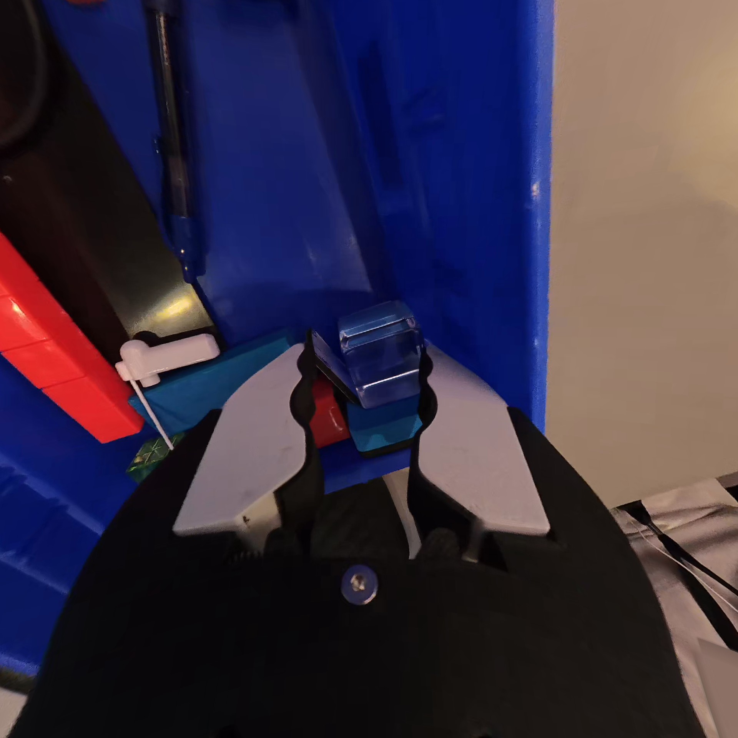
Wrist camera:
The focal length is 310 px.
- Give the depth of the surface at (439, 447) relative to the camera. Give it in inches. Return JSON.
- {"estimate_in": 3.1}
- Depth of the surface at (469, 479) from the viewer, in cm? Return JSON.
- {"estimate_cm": 7.1}
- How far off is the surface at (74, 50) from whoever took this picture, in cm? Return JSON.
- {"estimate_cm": 10.8}
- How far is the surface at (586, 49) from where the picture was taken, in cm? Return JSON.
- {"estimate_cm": 13.1}
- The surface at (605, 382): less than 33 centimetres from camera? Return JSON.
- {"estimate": true}
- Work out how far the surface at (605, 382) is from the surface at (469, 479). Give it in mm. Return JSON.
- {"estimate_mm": 222}
